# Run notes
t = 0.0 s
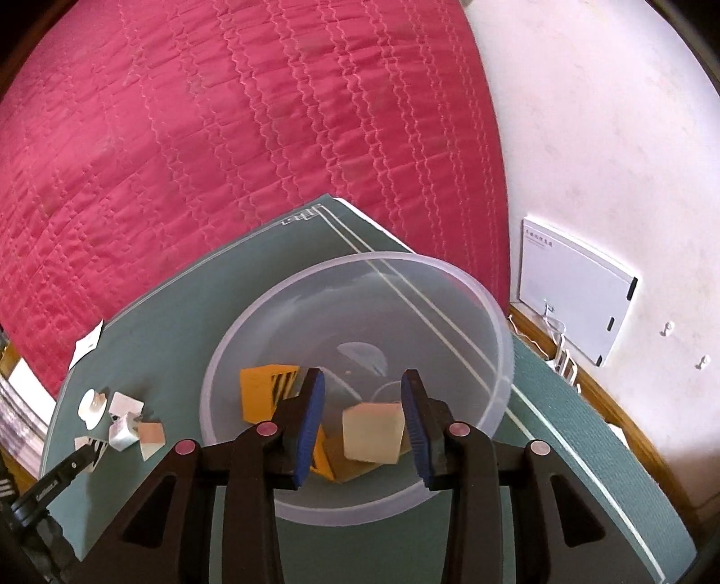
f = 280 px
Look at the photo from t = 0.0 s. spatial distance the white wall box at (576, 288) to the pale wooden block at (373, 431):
0.773 m
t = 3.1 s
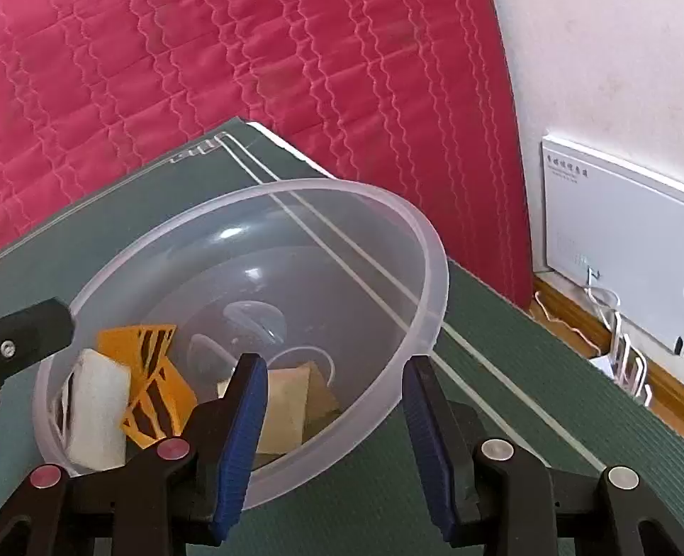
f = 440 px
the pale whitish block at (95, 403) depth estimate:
0.174 m
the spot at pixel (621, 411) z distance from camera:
0.140 m
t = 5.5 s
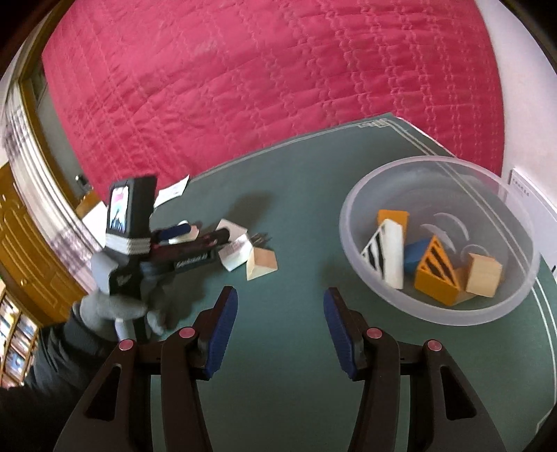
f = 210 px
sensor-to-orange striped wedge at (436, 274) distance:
0.130 m
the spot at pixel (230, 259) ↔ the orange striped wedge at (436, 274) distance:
0.218 m
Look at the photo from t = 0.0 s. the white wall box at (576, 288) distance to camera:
0.607 m
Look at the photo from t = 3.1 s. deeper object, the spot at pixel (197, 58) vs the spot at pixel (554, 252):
The spot at pixel (554, 252)
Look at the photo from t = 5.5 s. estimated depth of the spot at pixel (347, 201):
0.224 m
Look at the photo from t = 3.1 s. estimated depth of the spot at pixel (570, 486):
0.070 m
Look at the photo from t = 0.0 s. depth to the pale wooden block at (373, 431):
0.130 m
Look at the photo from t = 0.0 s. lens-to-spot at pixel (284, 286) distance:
0.259 m
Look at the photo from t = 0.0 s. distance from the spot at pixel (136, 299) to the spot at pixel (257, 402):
0.552 m
